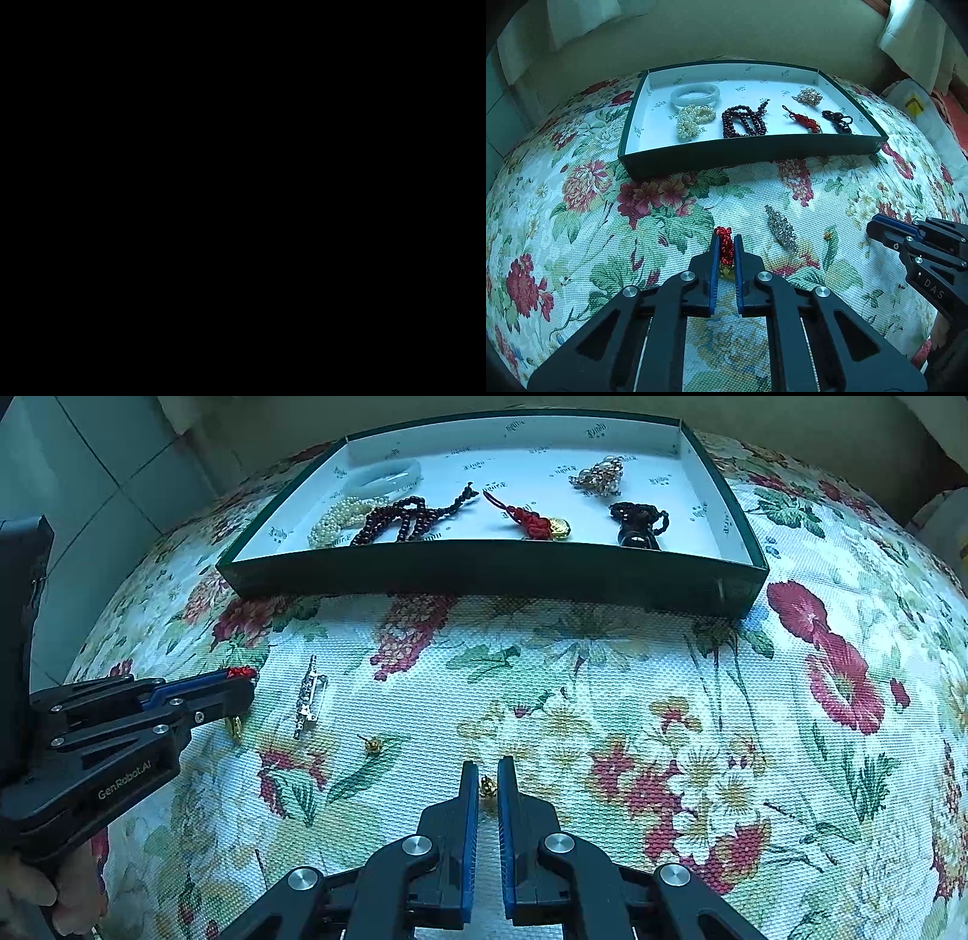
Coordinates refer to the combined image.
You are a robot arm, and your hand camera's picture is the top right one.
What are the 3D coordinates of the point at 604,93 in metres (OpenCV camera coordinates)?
(-0.280, -0.231, 0.306)

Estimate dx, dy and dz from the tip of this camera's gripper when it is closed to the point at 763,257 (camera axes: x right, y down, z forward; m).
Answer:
(0.028, 0.012, 0.002)

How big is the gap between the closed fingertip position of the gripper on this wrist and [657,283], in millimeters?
59

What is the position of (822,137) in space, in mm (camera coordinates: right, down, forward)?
(95, -57, 159)

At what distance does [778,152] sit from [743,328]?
0.153m

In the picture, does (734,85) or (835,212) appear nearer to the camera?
(835,212)

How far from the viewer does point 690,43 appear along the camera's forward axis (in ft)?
1.209

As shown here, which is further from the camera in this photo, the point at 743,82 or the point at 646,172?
the point at 743,82

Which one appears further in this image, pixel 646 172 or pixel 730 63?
pixel 730 63

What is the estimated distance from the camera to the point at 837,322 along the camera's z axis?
0.046 metres

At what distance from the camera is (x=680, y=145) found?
0.137 metres

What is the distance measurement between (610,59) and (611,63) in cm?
1.6

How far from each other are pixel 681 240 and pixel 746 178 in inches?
3.13

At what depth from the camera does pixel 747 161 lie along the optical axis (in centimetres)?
17.4

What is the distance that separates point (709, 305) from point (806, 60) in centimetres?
67.7

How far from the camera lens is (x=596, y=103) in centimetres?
28.3

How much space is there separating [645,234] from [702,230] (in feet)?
0.152

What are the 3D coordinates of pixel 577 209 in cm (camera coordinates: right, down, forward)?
(-15.0, 1.5, 14.2)

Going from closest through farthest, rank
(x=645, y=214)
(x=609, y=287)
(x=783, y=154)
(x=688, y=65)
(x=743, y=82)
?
(x=609, y=287) < (x=645, y=214) < (x=783, y=154) < (x=688, y=65) < (x=743, y=82)

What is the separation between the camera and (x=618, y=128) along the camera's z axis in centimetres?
20.4

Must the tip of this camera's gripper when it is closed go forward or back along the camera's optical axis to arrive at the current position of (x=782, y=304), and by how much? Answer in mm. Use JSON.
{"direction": "back", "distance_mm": 70}

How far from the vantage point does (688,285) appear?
0.244 ft

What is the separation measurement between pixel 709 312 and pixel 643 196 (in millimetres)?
120

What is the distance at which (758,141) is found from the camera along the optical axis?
5.93 inches

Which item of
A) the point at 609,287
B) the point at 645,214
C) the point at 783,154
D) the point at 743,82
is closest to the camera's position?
the point at 609,287

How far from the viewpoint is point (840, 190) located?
16.8cm

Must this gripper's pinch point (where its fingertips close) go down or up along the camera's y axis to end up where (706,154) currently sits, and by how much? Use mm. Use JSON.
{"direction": "up", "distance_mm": 69}
